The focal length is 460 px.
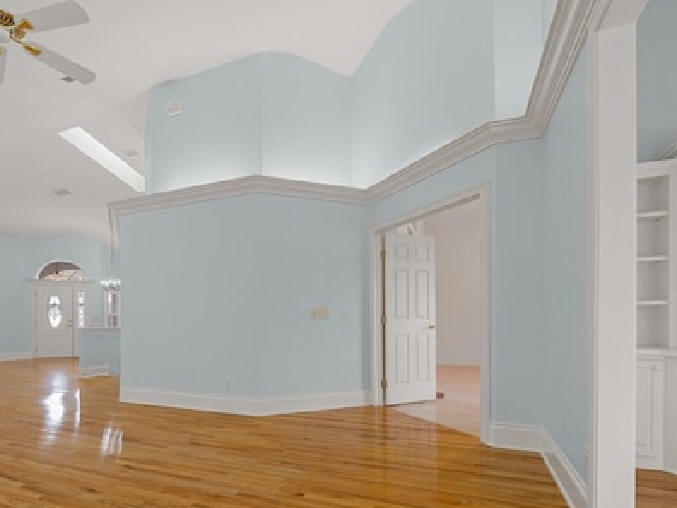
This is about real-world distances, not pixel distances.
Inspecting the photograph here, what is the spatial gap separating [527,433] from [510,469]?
67 cm

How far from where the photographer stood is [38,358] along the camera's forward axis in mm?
12740

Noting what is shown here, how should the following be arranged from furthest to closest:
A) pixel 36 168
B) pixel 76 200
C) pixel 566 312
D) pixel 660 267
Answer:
pixel 76 200 → pixel 36 168 → pixel 660 267 → pixel 566 312

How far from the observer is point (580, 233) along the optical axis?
288 centimetres

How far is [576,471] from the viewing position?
288cm

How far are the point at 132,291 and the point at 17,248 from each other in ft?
32.7

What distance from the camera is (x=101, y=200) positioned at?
10471mm

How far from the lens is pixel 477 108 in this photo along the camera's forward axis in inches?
185

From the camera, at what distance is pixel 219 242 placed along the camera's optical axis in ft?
18.5

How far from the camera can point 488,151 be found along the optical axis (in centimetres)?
445

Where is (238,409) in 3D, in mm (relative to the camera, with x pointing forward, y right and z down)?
(5310, -1213, 1872)

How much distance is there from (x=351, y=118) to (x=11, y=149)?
5.99 metres

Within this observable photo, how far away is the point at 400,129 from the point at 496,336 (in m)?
2.71

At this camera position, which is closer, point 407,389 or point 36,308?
point 407,389

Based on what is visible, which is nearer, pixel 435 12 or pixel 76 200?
pixel 435 12

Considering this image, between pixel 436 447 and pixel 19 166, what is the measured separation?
893 cm

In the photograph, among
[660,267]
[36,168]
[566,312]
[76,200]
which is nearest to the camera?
[566,312]

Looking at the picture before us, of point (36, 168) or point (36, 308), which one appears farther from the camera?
point (36, 308)

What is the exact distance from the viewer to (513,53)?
4553 millimetres

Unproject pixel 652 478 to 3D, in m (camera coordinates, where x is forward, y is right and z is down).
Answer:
(3.42, 2.21, 1.61)

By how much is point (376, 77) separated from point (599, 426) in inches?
192

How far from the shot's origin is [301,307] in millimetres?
5690

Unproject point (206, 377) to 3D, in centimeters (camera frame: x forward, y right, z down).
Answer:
(554, -167, 155)
